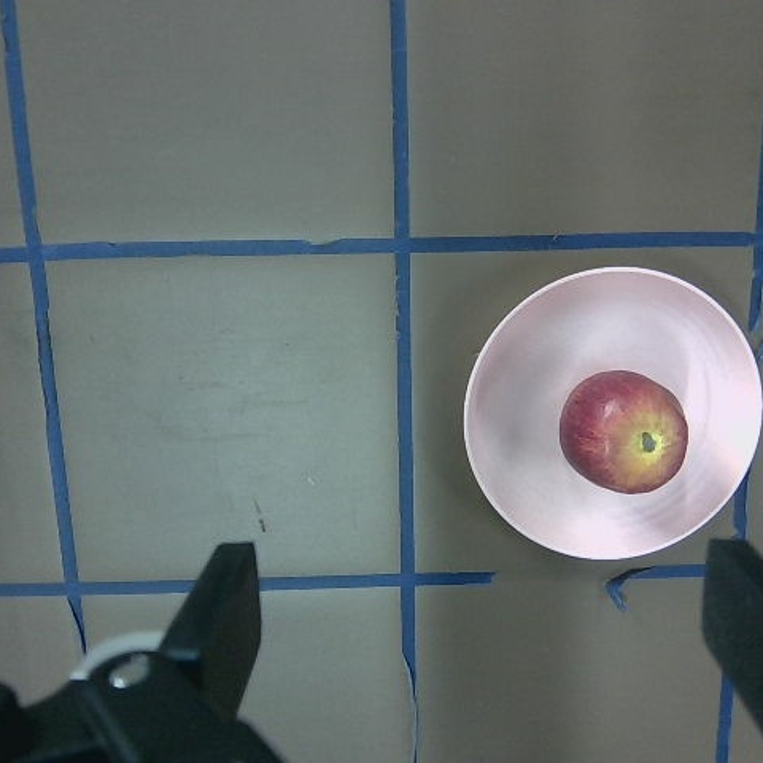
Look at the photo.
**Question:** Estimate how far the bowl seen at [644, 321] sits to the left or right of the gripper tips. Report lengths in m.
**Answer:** 0.125 meters right.

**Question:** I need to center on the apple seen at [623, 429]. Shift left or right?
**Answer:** Right.

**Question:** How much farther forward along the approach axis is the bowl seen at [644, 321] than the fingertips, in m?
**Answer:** Approx. 0.345 meters.

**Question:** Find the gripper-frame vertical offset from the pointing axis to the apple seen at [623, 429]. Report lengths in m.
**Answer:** 0.048 meters down.

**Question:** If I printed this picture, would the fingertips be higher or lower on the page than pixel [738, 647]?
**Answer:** Higher.

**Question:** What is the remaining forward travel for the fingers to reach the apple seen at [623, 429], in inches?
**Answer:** Approx. 10.9 inches.

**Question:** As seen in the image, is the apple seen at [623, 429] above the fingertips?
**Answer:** Yes.

